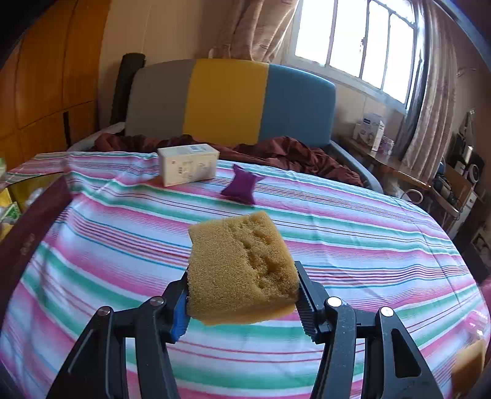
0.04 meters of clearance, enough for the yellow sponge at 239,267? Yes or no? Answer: no
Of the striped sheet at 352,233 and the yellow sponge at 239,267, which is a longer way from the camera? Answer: The striped sheet is the more distant one.
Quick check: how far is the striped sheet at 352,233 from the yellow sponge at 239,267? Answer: The distance is about 24.9 centimeters.
